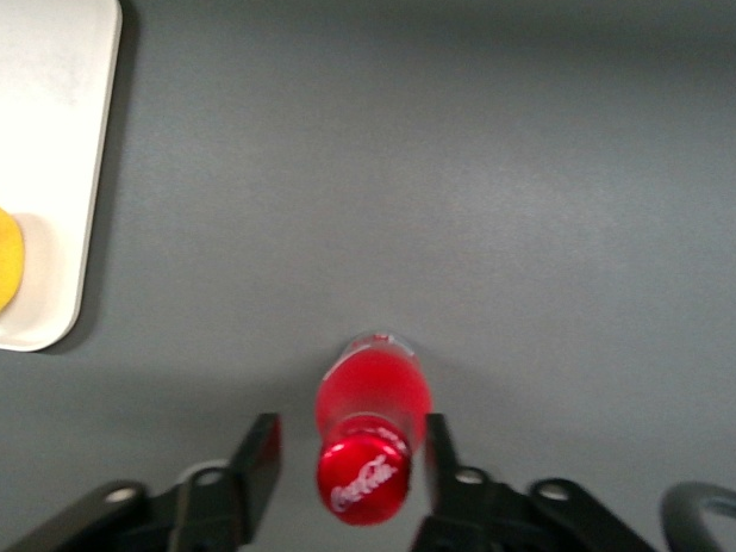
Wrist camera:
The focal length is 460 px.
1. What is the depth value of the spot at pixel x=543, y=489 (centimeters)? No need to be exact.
10
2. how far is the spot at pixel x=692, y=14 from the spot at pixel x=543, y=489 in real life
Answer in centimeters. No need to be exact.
36
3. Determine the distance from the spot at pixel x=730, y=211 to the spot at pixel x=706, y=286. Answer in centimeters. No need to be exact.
5
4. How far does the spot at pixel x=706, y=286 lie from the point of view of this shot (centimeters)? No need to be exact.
30
